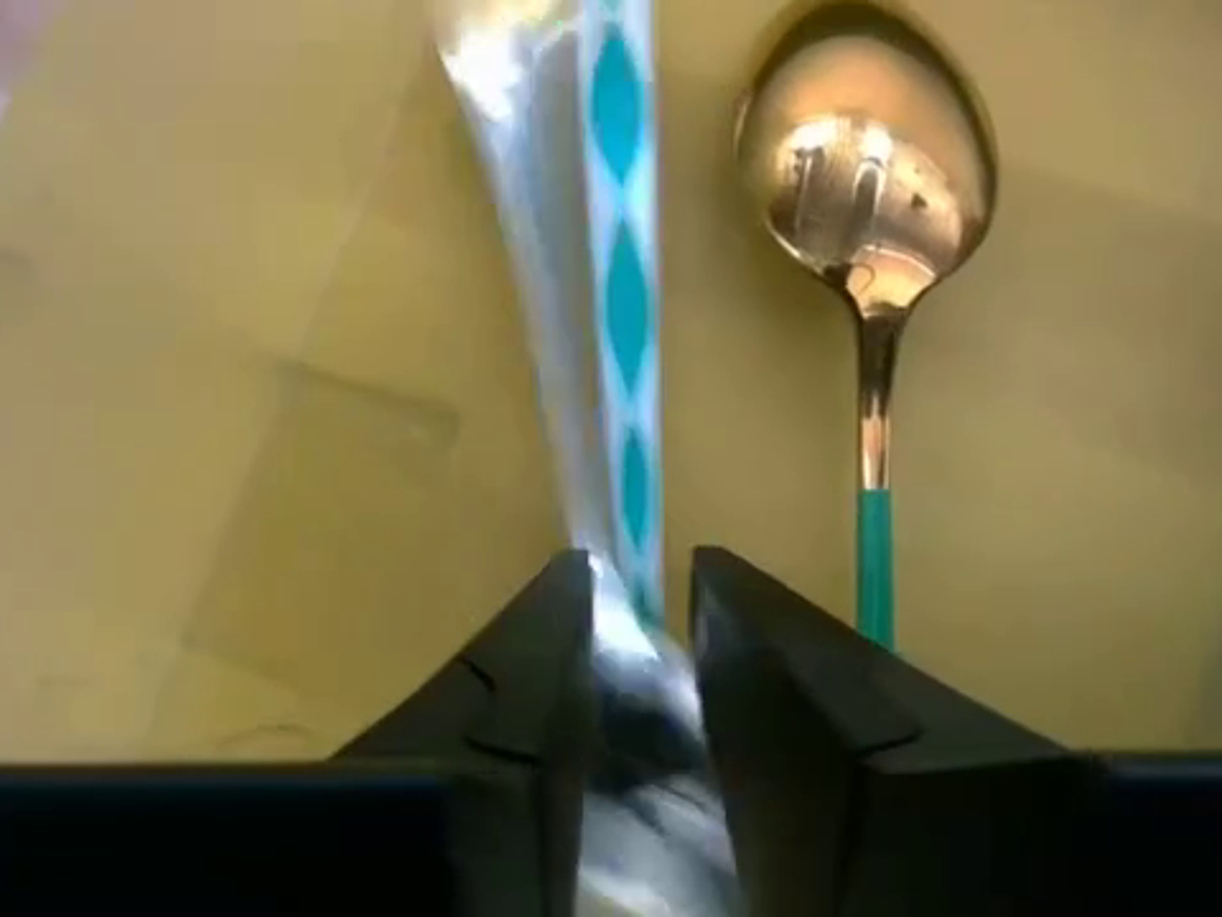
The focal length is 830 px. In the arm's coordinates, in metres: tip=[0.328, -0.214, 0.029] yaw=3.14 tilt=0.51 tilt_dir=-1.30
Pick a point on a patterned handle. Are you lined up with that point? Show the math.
Patterned handle: pixel (630, 574)
Going straight down, the gripper lands at: (668, 590)
Gap right in the image ≈ -0.006 m
Gap up in the image ≈ 0.003 m
Image right, in the arm's axes = (cos(yaw), sin(yaw)) = (cos(3.14), sin(3.14)) = (-1.000, 0.002)
Image up, in the arm's axes = (-sin(yaw), cos(yaw)) = (-0.002, -1.000)
Move = gap right · image right + gap up · image up = -0.006 · (-1.000, 0.002) + 0.003 · (-0.002, -1.000) = (0.006, -0.003) m
New position = tip + move = (0.328, -0.214) + (0.006, -0.003) = (0.334, -0.217) m
Distance to move = √(0.006² + (-0.003)²) = 0.007 m
Lined up (within 0.02 m)? 0.007 < 0.02, so yes
